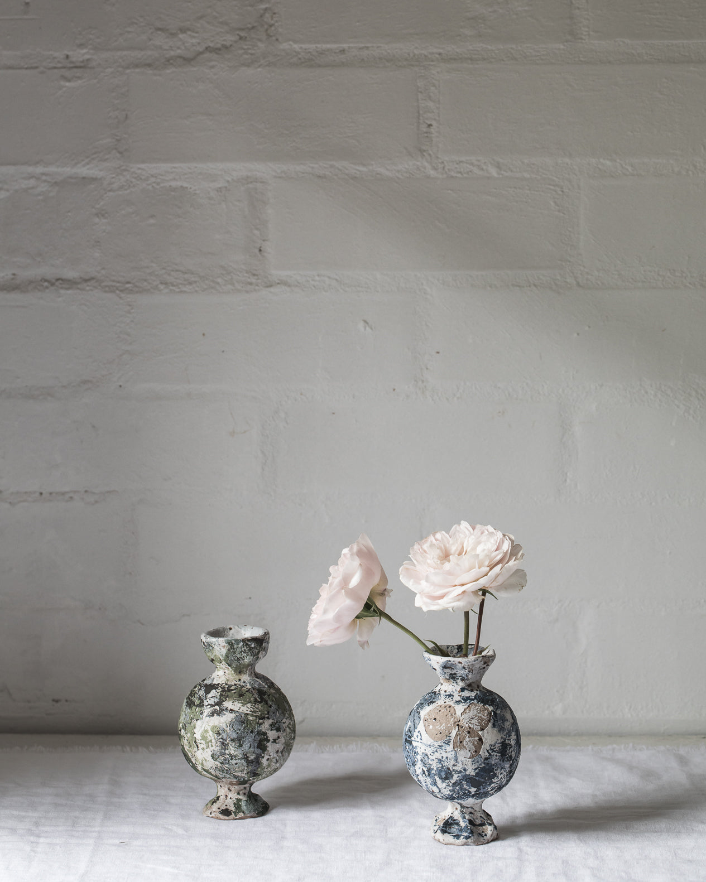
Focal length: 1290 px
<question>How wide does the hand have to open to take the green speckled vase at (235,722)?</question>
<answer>85 mm</answer>
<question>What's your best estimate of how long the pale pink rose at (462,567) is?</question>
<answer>86 mm</answer>
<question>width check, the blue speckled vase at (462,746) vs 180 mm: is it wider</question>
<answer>nope</answer>
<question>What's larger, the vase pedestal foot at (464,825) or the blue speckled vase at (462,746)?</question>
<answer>the blue speckled vase</answer>
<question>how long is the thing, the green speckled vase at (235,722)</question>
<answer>144 mm</answer>
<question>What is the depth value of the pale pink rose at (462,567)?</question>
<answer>889 mm</answer>
